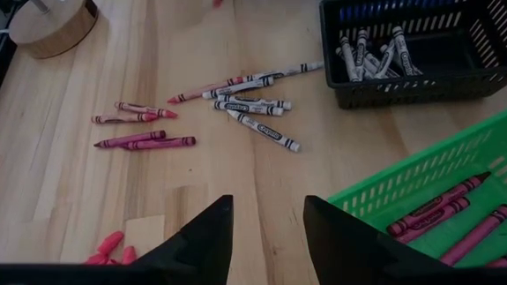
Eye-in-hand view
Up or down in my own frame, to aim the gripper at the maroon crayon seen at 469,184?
Down.

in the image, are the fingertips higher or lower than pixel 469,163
Lower.

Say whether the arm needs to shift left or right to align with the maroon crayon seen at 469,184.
Right.

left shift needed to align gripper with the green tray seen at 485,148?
No.

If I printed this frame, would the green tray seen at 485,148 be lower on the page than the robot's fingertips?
No.

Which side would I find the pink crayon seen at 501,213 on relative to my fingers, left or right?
Right.

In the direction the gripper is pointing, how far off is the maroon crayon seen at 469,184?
0.102 m.

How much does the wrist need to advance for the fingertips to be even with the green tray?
0.107 m.

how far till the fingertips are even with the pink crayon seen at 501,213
0.083 m.

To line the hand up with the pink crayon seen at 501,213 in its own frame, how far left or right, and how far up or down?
0.174 m to the right, then 0.051 m down.

